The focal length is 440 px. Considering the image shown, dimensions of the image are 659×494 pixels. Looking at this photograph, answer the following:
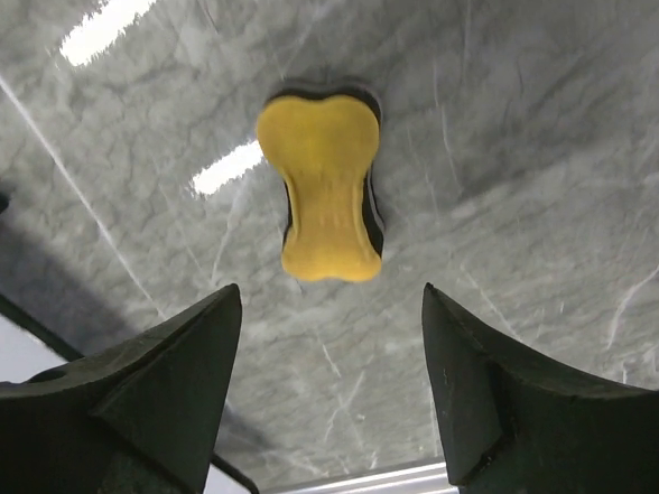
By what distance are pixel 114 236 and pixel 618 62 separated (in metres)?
0.195

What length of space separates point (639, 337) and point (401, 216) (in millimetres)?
140

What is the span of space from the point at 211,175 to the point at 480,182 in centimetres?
9.9

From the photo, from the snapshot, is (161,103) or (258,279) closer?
(161,103)

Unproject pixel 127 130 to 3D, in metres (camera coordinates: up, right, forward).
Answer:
(0.041, -0.071, 0.155)

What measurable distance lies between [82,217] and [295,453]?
228 millimetres

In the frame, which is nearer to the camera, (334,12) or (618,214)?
(334,12)

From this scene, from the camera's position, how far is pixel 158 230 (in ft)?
0.610

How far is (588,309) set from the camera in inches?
7.73

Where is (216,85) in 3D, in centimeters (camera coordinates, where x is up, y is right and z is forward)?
(5.2, -3.6, 14.1)

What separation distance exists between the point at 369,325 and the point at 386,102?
0.374 ft

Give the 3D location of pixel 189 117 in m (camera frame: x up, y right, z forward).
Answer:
(0.044, -0.047, 0.150)

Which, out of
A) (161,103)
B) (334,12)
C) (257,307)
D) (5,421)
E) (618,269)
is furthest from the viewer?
(257,307)

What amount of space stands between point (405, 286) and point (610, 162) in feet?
0.303

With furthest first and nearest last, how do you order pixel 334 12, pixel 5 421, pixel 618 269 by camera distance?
pixel 618 269, pixel 334 12, pixel 5 421

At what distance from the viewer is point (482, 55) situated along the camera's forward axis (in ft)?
0.419

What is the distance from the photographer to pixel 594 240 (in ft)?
0.556

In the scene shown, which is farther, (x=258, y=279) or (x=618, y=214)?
(x=258, y=279)

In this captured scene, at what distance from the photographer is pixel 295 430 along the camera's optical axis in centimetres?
30.0

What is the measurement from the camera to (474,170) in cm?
15.4

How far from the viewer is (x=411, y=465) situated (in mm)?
323

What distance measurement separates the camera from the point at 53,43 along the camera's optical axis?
0.137 m

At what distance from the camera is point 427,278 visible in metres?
0.192
